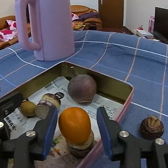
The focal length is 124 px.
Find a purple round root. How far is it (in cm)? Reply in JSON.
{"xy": [82, 89], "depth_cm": 18.6}
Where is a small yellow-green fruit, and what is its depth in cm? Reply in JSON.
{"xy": [28, 108], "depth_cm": 17.5}
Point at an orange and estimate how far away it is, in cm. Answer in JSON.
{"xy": [74, 124], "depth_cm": 10.3}
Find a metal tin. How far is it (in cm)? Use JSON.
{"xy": [128, 98], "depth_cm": 14.7}
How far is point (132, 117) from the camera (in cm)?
17.7
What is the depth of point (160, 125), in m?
0.14
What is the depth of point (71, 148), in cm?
11.8
